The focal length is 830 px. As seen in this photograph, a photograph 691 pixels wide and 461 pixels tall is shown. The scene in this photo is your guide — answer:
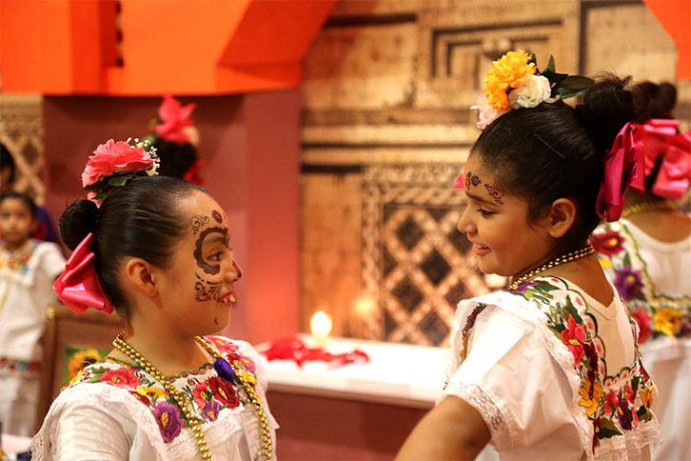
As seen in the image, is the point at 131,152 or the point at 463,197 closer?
the point at 131,152

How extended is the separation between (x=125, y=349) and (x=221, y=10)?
82.2 inches

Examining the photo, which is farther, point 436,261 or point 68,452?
point 436,261

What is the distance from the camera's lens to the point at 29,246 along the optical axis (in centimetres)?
411

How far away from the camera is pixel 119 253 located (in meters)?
1.69

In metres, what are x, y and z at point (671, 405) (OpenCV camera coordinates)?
(1.16, 0.62, 2.97)

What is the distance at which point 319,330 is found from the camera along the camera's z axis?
11.5 ft

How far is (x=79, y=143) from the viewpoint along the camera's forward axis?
12.8 ft

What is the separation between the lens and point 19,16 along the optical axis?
12.4ft

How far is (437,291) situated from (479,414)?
2354 mm

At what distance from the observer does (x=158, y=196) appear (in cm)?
169

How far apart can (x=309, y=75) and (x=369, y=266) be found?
0.93 meters

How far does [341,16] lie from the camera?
3.80 meters

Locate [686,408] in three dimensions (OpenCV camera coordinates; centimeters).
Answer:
(121, 63, 294)

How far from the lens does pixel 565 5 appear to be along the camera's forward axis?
3361 millimetres

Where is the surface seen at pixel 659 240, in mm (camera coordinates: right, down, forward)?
(1085, 35, 2883)

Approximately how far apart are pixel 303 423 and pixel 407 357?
53cm

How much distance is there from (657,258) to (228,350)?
5.48 ft

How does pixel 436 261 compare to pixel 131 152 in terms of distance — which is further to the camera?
pixel 436 261

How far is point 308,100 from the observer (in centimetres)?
389

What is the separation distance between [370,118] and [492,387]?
2.53 meters
